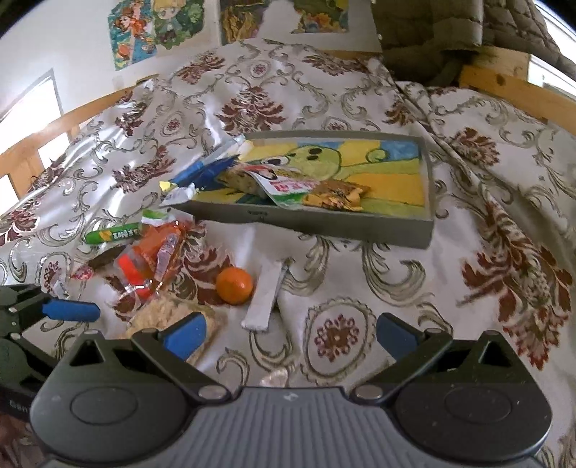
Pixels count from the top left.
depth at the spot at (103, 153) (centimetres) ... 45.5
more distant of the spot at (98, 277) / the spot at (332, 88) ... spot at (332, 88)
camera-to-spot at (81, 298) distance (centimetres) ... 22.0
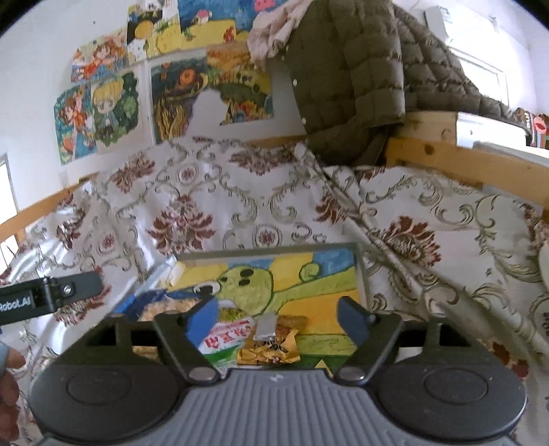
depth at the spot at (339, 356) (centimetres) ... 24.7
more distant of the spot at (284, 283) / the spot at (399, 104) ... spot at (399, 104)
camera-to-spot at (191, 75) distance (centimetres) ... 88.3
